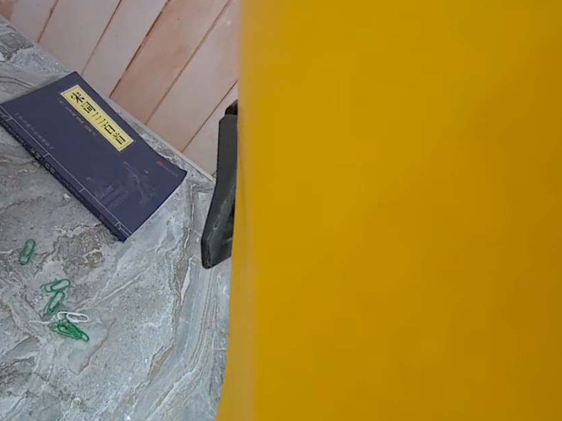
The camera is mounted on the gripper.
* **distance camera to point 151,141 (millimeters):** 625
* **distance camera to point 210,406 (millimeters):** 430
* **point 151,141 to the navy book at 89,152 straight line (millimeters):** 130
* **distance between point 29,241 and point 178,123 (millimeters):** 343
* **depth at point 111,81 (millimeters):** 664
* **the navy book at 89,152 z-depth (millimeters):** 502
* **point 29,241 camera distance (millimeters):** 398
